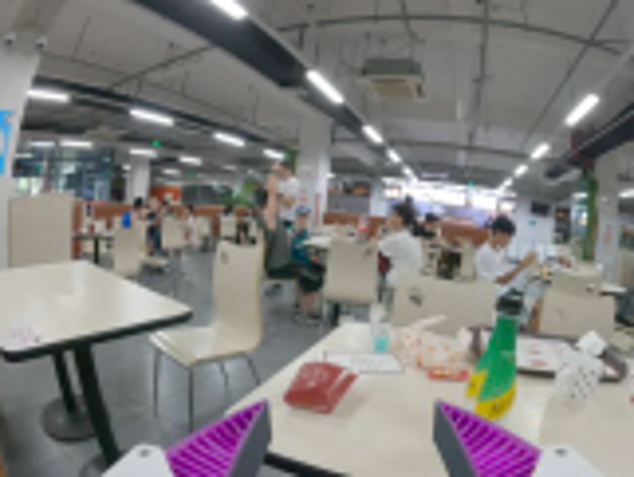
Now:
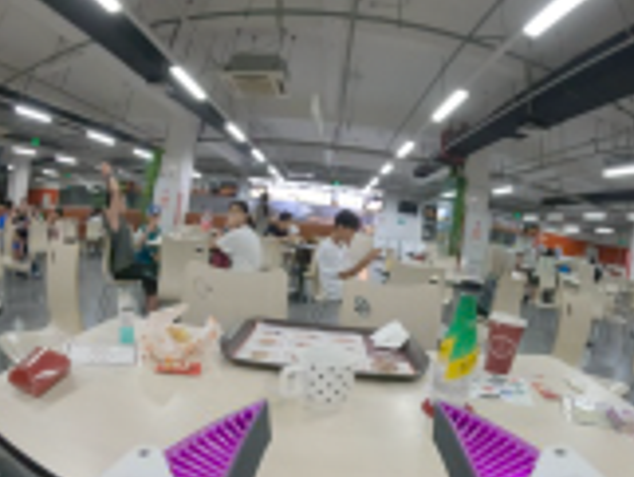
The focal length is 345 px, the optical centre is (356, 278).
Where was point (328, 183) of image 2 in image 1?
[462, 183]
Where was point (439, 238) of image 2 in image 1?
[572, 241]
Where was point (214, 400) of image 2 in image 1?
hidden
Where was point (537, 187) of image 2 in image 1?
out of view
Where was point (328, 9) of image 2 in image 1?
[456, 14]
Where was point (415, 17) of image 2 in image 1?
[539, 21]
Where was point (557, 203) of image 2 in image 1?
out of view
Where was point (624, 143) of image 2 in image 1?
out of view
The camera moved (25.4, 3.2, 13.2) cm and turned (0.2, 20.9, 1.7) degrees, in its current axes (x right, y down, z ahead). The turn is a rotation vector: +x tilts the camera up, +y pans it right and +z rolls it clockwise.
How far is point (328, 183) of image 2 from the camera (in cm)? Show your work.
Match in image 1: (462, 183)
Lens distortion: too large to triangulate
Depth ≈ 780.9 cm
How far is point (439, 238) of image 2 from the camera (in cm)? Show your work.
Match in image 1: (572, 241)
Lens distortion: too large to triangulate
Depth ≈ 781.5 cm
